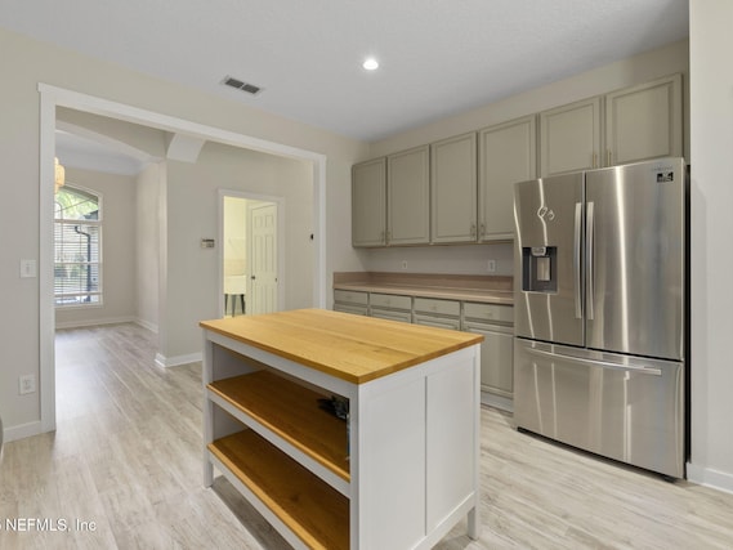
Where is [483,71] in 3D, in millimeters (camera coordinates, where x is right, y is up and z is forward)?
(926, 1608, 2962)

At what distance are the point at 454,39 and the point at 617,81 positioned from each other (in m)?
1.33

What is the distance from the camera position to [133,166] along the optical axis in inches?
270

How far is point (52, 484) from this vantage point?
2.00 meters

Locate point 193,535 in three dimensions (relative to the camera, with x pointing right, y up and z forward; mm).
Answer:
(-755, -1139, 1642)

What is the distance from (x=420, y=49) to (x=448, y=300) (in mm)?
1943

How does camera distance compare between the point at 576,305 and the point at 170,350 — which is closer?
the point at 576,305

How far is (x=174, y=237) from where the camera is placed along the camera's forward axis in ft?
14.3

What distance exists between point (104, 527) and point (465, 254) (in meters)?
3.37

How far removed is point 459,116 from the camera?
3.80 m

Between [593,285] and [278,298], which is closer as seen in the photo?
[593,285]

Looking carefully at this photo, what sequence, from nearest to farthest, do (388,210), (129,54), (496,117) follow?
(129,54) → (496,117) → (388,210)

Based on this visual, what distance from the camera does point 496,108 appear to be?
350 centimetres

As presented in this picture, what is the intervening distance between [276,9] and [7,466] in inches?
122

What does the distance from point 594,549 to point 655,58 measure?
3.08 metres

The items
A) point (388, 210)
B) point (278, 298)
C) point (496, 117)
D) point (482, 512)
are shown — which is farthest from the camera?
point (278, 298)

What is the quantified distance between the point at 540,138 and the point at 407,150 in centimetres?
139

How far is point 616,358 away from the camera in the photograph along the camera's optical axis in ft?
7.22

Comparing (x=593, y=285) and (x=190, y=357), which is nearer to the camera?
(x=593, y=285)

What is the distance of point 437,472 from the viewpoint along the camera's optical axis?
1.42 meters

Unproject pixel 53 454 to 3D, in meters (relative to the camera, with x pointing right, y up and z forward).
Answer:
(-1.94, -1.11, 2.32)

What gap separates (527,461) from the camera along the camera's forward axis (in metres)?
2.27

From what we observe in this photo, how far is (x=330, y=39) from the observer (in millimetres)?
2552
